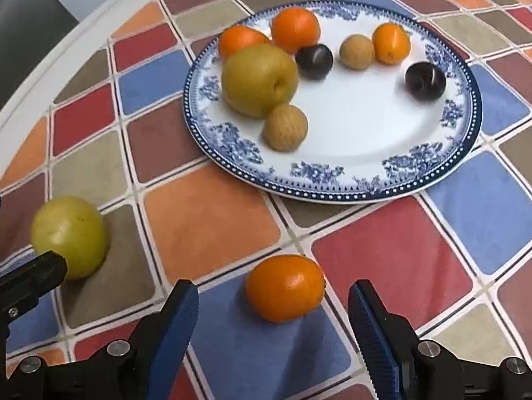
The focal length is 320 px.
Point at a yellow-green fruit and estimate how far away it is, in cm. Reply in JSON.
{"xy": [67, 225], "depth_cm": 14.9}
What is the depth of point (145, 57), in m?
0.276
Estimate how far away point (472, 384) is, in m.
0.064
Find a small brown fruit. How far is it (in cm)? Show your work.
Position in the image: (287, 124)
Endpoints: (271, 147), (299, 109)
Size in the image = sqrt((299 - 271)**2 + (147 - 109)**2) = 47 px
Physical size ~ 2.7 cm
Distance = focal length * physical size / size in the image = 320 * 2.7 / 47 = 18.4 cm
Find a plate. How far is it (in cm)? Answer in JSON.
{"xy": [376, 143], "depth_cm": 19.0}
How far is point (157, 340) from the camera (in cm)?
8.3
